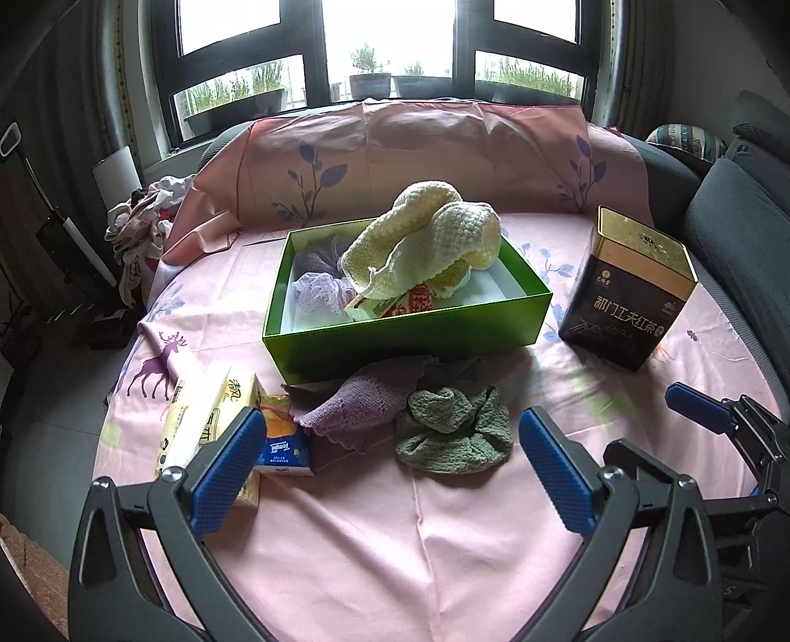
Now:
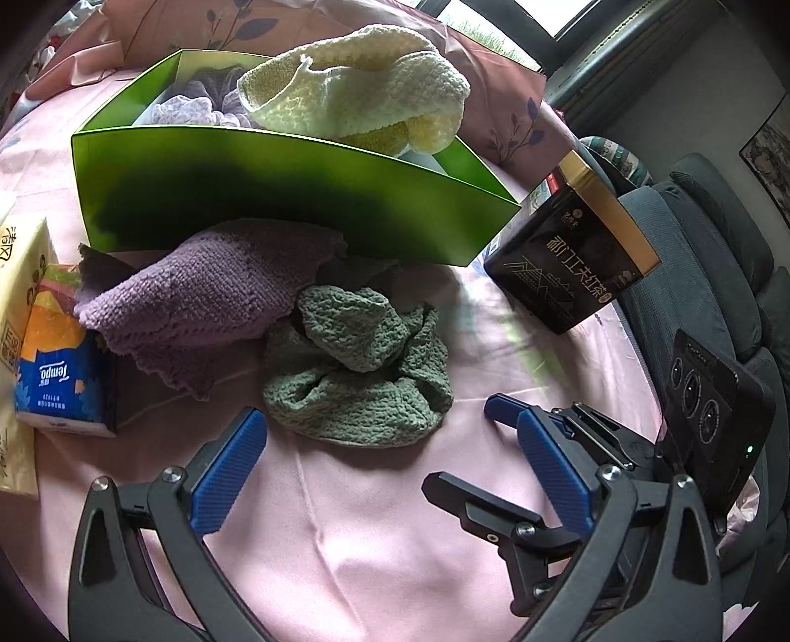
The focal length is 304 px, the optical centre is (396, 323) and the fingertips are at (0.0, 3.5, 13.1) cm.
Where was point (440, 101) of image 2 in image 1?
[466, 246]
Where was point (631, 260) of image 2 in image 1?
[667, 293]
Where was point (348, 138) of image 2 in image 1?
[424, 284]
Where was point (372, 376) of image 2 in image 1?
[455, 434]
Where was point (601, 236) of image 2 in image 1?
[635, 283]
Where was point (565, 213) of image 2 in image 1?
[597, 277]
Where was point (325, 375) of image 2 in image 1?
[426, 437]
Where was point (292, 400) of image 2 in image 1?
[408, 450]
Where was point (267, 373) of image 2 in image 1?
[397, 438]
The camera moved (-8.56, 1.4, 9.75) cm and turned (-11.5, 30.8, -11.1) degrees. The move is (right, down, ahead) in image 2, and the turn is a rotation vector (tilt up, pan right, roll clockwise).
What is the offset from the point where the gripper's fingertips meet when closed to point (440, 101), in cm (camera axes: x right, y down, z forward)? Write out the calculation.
Same point in image 1: (466, 246)
Lens distortion: significant, but it mostly cancels in the depth
Without the rotation = (466, 246) rotated by (11.5, -30.8, 11.1) degrees = (319, 174)
Disparity in x = 319 − 440 = -121 px
Pixels from centre = 319 − 396 = -77 px
Depth = (focal length × move right − pixels from centre × move ahead) / disparity = (304 × (-8.56) − (-77) × 9.75) / (-121) = (-2602.24 − (-750.75)) / (-121) = -1851.49 / (-121) = 15.3 cm
Right of the camera ≈ 2.8 cm
Down from the camera ≈ -14.0 cm
Offset = (right, down, depth) − fingertips = (2.8, -14.0, 15.3) − (0.0, 3.5, 13.1) = (2.8, -17.5, 2.2) cm
Between the fingers? no
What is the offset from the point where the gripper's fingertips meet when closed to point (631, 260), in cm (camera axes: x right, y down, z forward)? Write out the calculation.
Same point in image 1: (667, 293)
Lens distortion: too large to triangulate
Depth by eye ≈ 21.3 cm
Right of the camera ≈ 21.6 cm
Down from the camera ≈ -5.8 cm
Offset = (right, down, depth) − fingertips = (21.6, -5.8, 21.3) − (0.0, 3.5, 13.1) = (21.6, -9.3, 8.2) cm
Between the fingers? no
